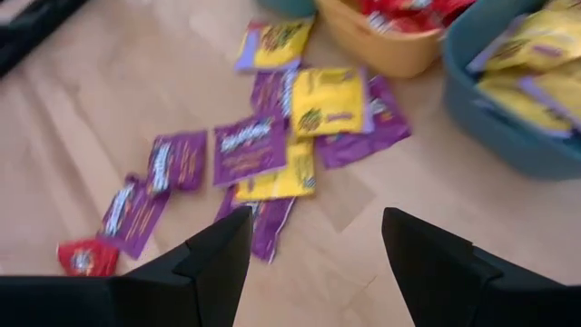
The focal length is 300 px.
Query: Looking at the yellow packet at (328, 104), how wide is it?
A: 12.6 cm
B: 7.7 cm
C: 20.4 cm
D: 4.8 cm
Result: B
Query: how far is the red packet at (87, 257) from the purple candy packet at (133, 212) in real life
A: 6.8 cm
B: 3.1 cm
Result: A
